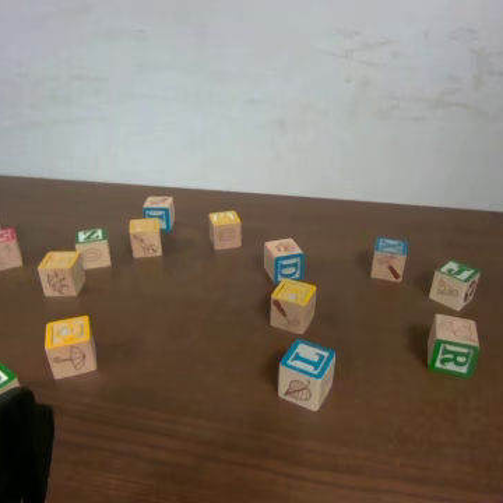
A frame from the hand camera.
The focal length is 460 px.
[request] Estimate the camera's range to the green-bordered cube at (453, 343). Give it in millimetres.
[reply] About 333 millimetres.
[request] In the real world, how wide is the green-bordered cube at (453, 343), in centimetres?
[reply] It's about 3.6 centimetres across.
